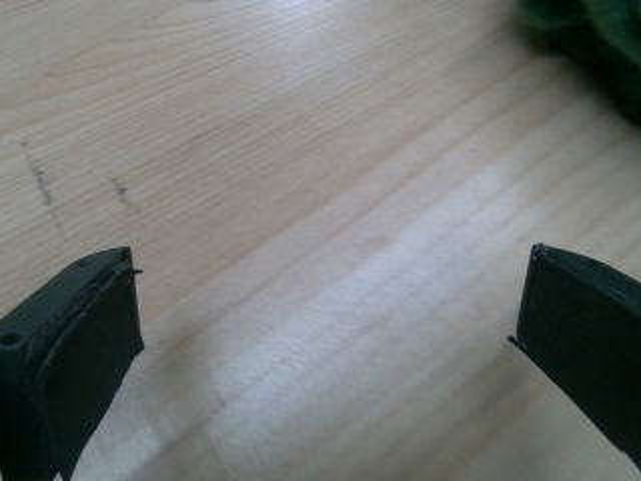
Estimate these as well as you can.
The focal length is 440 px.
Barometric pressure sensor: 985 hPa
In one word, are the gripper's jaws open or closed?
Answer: Open
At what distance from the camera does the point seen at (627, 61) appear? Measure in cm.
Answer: 13.9 centimeters.
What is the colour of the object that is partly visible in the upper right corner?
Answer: The object in the upper right corner is dark green.
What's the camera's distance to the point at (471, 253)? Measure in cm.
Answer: 12.6 centimeters.
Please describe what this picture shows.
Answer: The picture shows two dark gripper fingers over a light wooden surface with a few dark marks, and a blurry green object is partly visible in the upper right corner.
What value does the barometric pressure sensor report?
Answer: The barometric pressure sensor reports 985 hPa.
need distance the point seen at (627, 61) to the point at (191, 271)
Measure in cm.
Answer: 14.5 centimeters.
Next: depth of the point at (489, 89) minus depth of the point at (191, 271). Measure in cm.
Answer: 3.2 centimeters.
